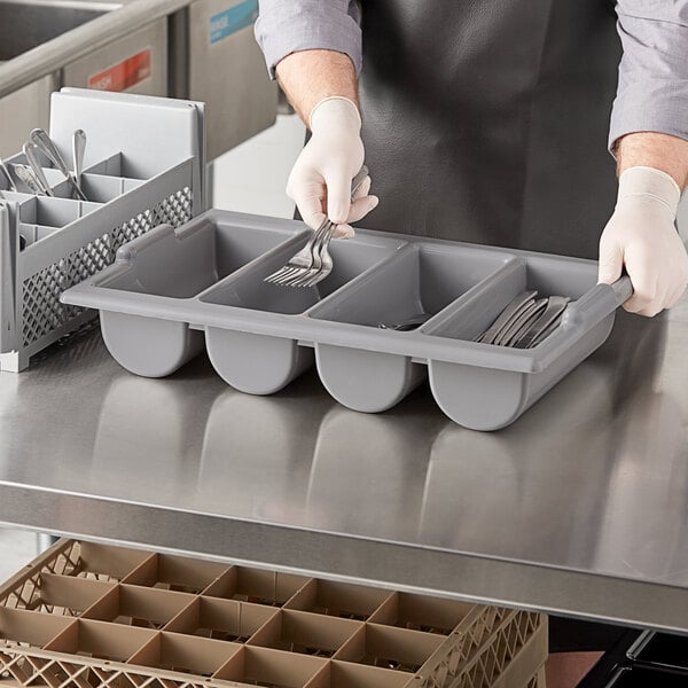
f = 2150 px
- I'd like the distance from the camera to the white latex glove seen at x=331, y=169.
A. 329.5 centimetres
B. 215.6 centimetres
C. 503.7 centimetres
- B
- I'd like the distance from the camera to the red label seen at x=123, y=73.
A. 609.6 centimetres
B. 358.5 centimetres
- B
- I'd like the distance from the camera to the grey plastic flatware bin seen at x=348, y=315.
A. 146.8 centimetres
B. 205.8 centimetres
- B
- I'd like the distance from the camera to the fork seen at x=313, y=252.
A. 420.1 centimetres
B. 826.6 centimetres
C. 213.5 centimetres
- C
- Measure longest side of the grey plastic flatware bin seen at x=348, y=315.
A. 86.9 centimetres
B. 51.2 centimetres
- B
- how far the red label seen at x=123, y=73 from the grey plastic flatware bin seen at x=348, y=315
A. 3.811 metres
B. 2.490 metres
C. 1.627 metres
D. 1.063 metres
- C
